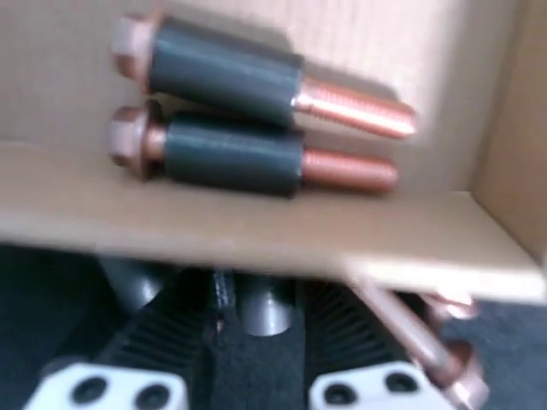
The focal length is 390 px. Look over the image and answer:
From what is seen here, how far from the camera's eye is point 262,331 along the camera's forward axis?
4.87 inches

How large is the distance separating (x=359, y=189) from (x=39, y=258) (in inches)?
4.59

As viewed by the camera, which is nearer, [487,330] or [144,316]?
[144,316]

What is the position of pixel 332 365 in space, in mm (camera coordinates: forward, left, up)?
(86, -14, -37)

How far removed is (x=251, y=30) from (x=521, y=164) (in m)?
0.080

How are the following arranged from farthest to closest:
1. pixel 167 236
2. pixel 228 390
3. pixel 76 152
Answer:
pixel 228 390 > pixel 76 152 > pixel 167 236

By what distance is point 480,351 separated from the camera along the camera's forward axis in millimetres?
145

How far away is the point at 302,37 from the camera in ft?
0.354

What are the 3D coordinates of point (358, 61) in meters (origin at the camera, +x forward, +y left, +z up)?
(0.109, -0.025, 0.039)

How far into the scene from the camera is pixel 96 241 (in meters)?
0.088

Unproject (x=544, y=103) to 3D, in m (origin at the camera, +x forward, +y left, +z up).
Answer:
(0.095, -0.067, 0.023)

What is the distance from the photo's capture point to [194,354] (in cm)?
8.7

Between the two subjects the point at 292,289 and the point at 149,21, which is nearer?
the point at 149,21

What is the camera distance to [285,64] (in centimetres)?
9.7

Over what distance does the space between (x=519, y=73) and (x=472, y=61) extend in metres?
0.012

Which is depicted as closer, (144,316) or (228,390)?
(144,316)

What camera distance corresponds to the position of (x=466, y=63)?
0.354 ft

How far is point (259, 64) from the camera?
9.6 cm

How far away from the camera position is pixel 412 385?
78 millimetres

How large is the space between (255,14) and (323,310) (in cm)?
8.2

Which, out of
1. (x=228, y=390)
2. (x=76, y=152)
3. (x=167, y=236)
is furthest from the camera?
(x=228, y=390)

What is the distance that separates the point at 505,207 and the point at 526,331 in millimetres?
63

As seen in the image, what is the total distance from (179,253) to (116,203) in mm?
23
